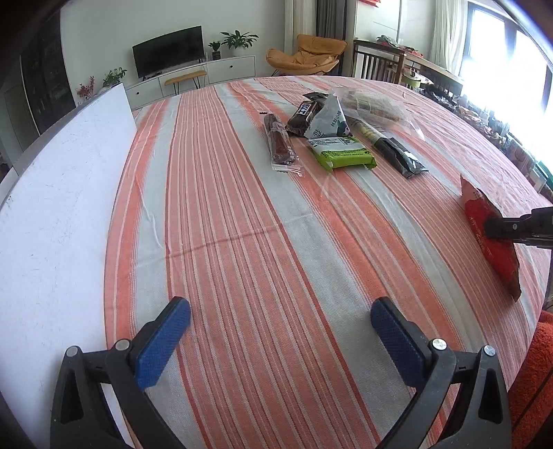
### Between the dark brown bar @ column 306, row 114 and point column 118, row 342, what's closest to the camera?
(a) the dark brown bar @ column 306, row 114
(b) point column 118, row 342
b

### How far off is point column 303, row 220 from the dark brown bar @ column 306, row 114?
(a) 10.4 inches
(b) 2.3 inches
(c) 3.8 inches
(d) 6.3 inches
d

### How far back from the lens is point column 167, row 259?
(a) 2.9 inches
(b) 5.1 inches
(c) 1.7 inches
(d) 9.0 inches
b

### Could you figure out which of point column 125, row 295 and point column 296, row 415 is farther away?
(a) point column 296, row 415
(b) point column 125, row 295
b

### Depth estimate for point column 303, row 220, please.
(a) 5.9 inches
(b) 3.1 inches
a

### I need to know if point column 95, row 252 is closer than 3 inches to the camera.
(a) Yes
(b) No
b

